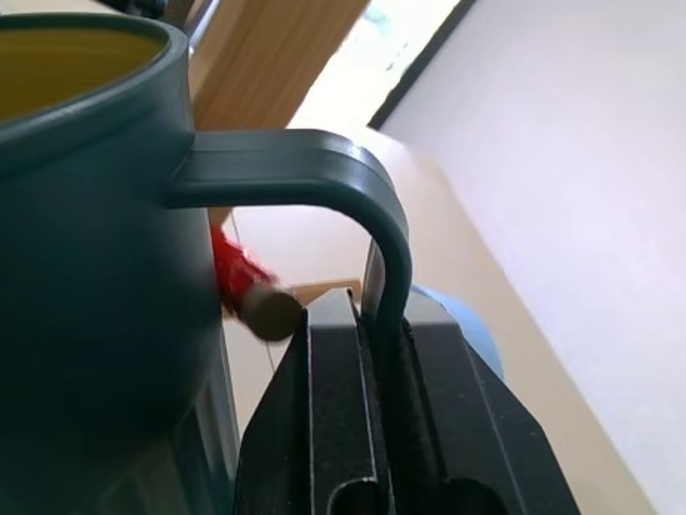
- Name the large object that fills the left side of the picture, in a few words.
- A dark green mug
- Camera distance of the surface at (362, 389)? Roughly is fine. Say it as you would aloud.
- seven centimetres
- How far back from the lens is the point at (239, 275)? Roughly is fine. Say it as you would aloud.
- ten centimetres
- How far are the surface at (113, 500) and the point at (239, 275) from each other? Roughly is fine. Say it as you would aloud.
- four centimetres
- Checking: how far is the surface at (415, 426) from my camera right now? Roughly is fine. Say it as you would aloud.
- seven centimetres
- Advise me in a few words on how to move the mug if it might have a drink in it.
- Keep it upright and move slowly.
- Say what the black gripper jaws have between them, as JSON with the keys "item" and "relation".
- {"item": "mug handle", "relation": "between the gripper jaws"}
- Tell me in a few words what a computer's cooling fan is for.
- Carrying heat away from its components
